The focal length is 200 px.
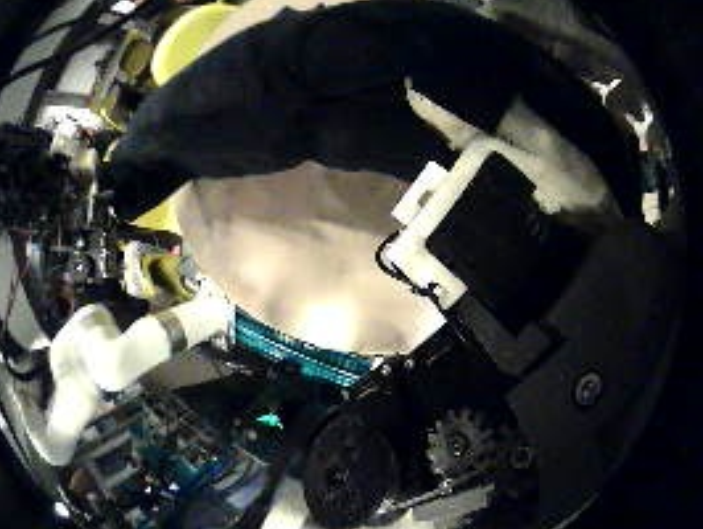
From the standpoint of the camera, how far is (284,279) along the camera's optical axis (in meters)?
0.297

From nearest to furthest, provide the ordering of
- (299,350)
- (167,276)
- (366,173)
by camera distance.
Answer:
1. (366,173)
2. (299,350)
3. (167,276)

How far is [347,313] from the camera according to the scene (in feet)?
0.926

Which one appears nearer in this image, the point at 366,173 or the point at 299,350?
the point at 366,173

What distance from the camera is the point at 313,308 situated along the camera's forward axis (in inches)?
11.55

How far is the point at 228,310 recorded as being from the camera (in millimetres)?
403

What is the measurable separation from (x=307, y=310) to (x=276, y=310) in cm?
5.9

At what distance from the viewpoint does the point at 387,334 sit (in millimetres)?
274

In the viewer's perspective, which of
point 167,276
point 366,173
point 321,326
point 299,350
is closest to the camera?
point 366,173

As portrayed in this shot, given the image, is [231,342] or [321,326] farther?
[231,342]

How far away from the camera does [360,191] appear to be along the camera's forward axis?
0.250 m

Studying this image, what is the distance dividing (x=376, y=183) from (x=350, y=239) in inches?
3.14

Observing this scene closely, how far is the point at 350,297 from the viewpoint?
0.277 m

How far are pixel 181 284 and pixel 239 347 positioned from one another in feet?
4.441

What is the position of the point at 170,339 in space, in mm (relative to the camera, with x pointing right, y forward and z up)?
(-328, 265, -149)

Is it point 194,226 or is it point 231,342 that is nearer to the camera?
point 194,226

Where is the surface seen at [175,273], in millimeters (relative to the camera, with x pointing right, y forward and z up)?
(-1381, 1212, -97)

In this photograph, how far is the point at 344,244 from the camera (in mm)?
267

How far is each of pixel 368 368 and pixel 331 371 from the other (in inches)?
3.03

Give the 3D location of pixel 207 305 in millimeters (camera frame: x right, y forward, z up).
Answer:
(-317, 371, -97)

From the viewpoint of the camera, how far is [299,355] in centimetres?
39.1

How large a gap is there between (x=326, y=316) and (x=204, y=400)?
31.5cm

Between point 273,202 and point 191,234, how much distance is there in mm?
224
